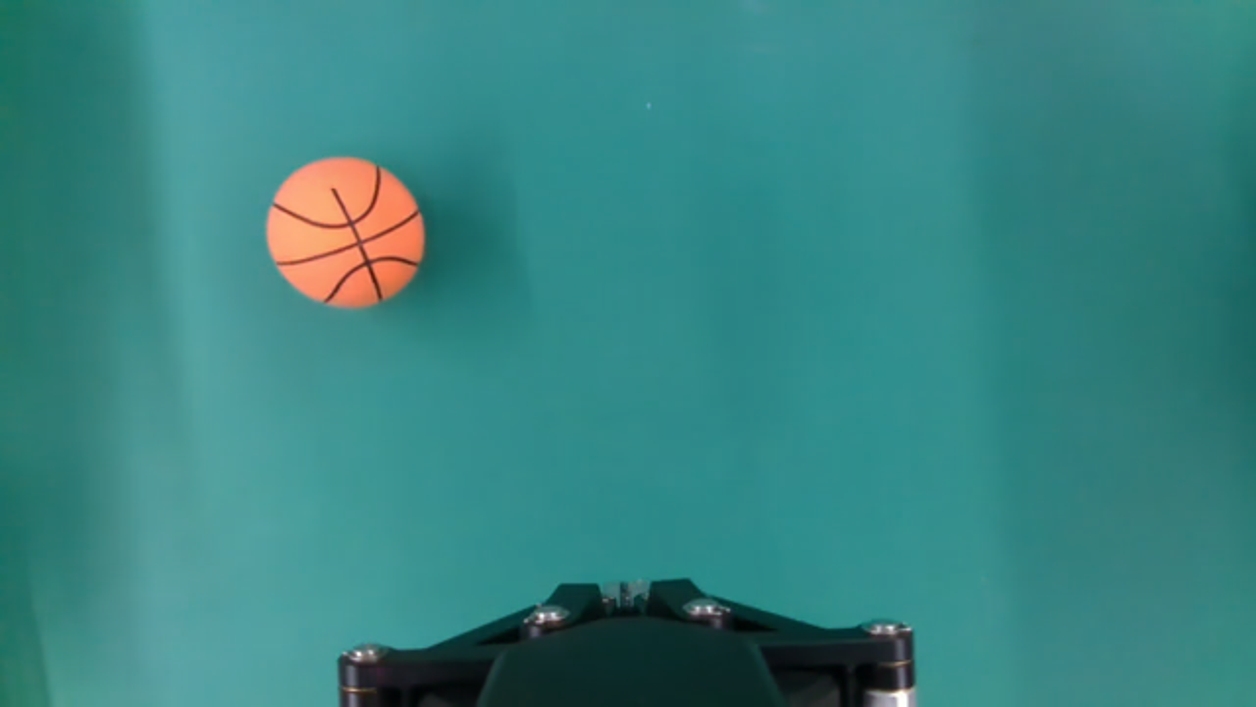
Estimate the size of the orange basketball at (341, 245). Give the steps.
Real size: about 5.8 cm
Edges: (323, 302), (369, 164)
Apparent size = sqrt((369 - 323)^2 + (302 - 164)^2) = 145 px
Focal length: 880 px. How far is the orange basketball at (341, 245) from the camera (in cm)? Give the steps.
Distance = focal length * real size / apparent size = 880 * 5.8 / 145 = 35.2 cm
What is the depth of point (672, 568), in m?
0.406
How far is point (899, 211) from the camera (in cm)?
39.6
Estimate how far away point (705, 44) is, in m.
0.393
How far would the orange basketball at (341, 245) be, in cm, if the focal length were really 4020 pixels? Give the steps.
Distance = focal length * real size / apparent size = 4020 * 5.8 / 145 = 160.8 cm
